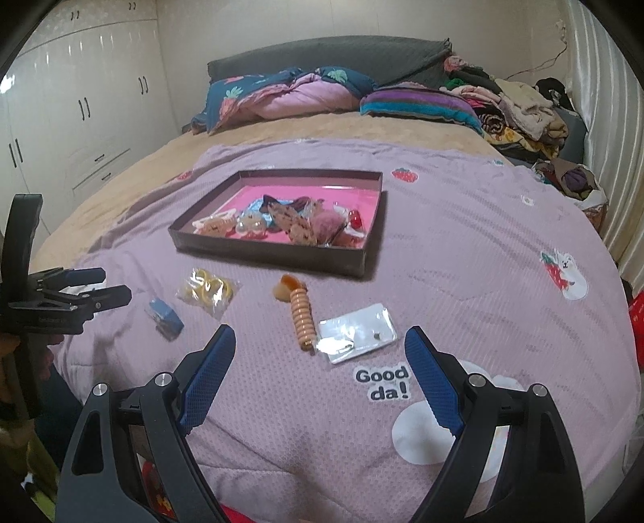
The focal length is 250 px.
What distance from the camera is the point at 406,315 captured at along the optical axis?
0.23 meters

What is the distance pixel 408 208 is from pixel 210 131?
1.35m

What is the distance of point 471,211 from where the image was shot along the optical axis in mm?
351

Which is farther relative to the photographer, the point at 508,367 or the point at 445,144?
the point at 445,144

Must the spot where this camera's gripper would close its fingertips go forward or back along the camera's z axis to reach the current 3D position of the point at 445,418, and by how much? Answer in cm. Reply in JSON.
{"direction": "back", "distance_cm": 6.3}

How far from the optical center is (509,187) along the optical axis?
1.356 ft

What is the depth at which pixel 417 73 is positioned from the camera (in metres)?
1.41

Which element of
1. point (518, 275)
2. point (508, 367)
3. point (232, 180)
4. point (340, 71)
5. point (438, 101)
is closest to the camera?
point (508, 367)

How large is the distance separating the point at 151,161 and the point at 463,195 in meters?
1.42

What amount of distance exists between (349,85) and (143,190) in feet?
3.71

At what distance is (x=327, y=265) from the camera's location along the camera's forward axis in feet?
0.92

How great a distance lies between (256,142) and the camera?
833mm

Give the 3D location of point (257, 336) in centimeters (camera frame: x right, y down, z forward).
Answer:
(-6.1, 7.1, 23.2)

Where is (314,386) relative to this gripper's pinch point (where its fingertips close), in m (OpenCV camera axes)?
(-0.006, 0.066, 0.061)

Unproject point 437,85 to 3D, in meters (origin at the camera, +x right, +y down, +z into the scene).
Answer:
(0.940, -1.430, 1.425)

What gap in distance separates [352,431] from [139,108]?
3008 millimetres

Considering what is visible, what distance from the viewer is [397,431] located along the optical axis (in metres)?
0.15

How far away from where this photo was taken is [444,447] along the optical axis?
5.28 inches

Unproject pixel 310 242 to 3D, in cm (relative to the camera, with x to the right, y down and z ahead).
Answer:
(-1.0, -2.4, 27.2)

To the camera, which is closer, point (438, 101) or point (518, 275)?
point (518, 275)

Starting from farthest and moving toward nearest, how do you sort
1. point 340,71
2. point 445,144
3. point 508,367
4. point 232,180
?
point 340,71 > point 445,144 > point 232,180 > point 508,367

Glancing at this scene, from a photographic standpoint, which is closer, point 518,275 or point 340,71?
point 518,275

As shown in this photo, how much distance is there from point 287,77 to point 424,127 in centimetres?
82.8

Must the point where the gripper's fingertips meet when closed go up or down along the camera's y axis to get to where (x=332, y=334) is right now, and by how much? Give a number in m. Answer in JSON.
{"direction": "down", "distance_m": 0.027}

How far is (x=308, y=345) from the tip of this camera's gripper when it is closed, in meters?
0.10

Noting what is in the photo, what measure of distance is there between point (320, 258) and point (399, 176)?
30.3 centimetres

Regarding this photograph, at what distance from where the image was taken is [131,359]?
21.0 cm
